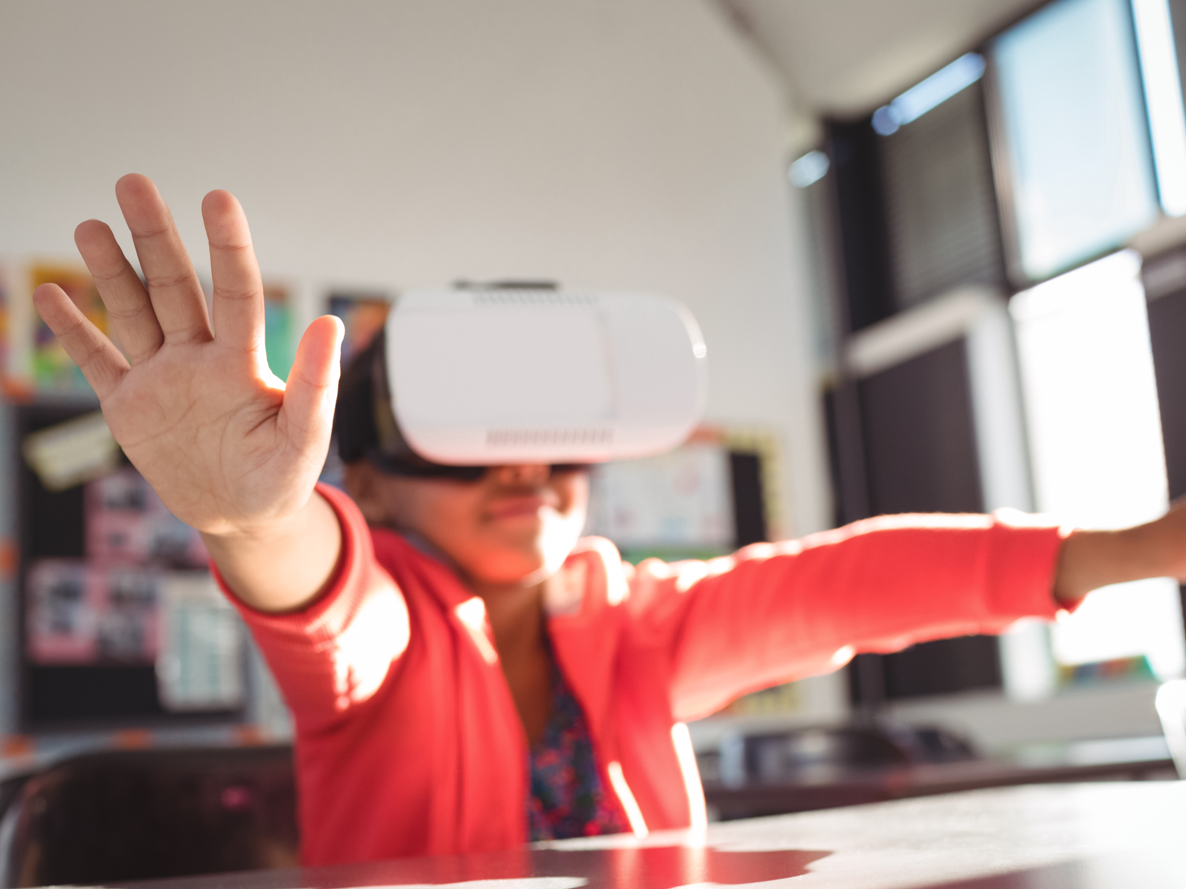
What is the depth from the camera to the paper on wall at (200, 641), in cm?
349.0
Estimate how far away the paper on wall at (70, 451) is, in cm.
342.6
